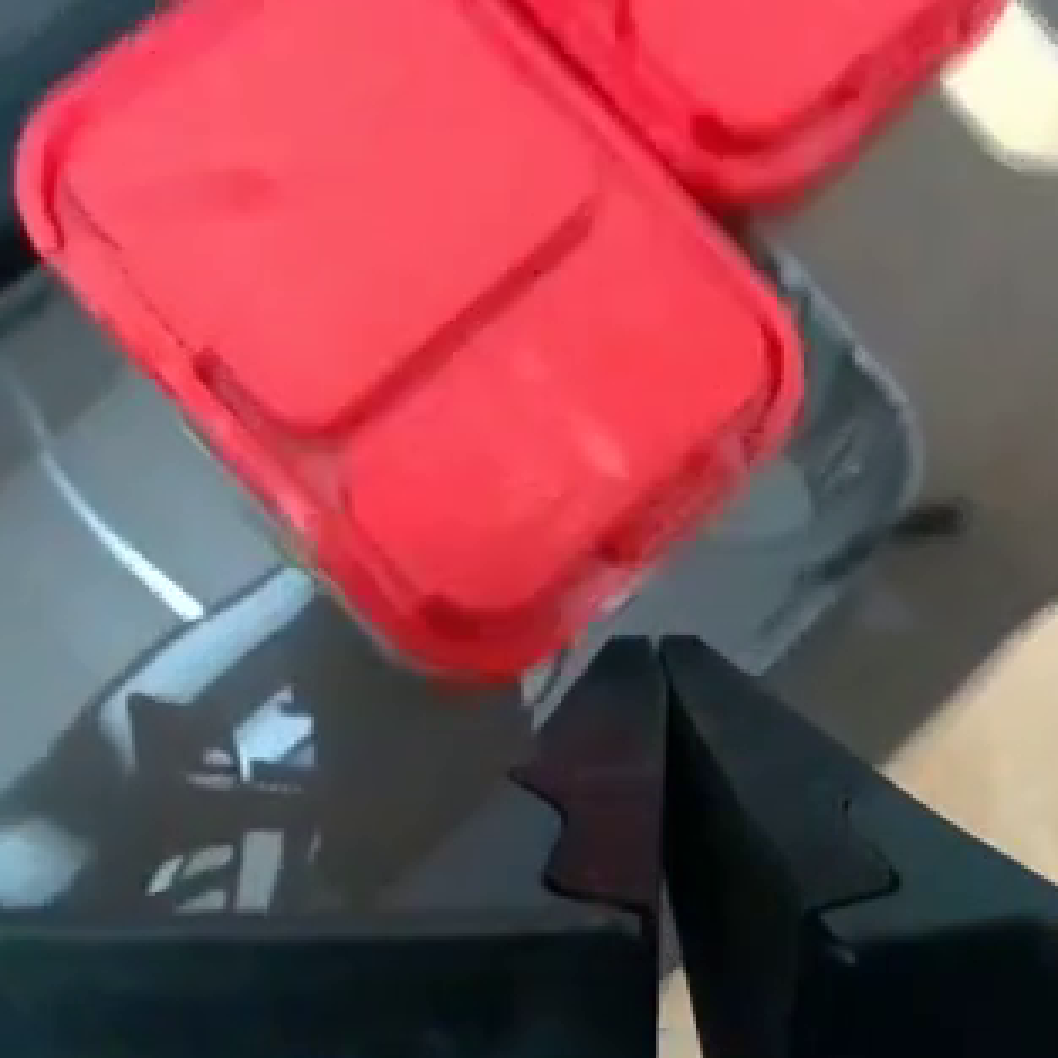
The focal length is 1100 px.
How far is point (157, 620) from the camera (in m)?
0.167
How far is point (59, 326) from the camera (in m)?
0.171
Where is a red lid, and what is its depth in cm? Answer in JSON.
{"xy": [461, 336], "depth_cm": 9.4}
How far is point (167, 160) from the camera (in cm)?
9.2
